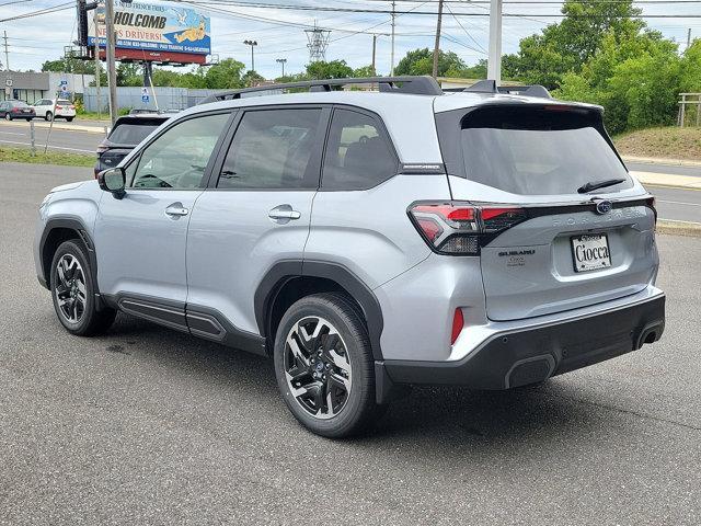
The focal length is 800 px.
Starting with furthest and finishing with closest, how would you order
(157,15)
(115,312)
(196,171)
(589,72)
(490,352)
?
(157,15) → (589,72) → (115,312) → (196,171) → (490,352)

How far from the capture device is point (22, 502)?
346 centimetres

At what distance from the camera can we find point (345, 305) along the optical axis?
159 inches

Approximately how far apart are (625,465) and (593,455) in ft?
0.57

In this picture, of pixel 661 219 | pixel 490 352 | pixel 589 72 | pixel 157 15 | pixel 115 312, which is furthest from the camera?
pixel 157 15

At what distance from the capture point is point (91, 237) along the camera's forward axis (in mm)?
5773

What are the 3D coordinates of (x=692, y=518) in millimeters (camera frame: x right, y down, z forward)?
(1455, 1087, 3398)

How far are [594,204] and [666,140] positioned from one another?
32.8m

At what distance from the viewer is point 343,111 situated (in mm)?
4332

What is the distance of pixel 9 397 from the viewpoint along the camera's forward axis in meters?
4.75

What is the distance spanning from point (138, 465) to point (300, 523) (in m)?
0.97

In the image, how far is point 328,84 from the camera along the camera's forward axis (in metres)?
4.64

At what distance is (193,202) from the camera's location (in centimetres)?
494

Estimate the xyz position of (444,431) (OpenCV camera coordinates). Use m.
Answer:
(0.51, 0.92, 4.36)

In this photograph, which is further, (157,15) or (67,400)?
(157,15)

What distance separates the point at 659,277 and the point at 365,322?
18.4ft

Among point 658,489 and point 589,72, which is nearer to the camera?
point 658,489

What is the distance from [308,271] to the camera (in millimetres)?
4152

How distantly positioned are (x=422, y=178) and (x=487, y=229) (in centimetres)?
42

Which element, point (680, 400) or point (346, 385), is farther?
point (680, 400)

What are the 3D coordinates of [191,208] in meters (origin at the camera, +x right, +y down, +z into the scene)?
(-0.98, -0.33, 4.93)

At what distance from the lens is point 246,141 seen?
482cm

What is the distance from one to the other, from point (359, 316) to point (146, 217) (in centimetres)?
196
